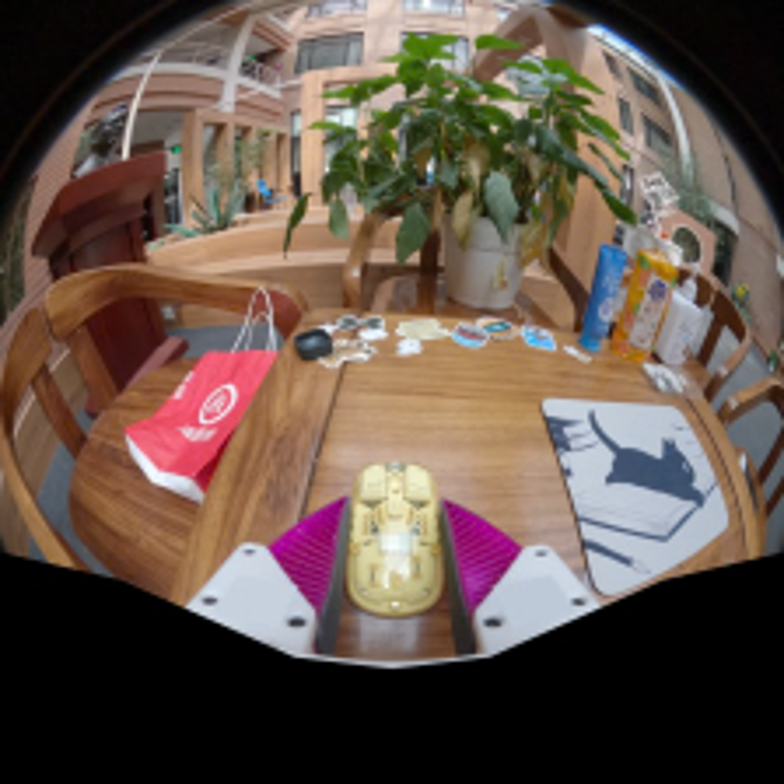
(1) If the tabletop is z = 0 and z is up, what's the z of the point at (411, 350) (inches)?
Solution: Roughly 0.0 inches.
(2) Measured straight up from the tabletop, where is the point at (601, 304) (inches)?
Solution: Roughly 2.9 inches.
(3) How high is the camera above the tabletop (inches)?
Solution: Roughly 7.5 inches.
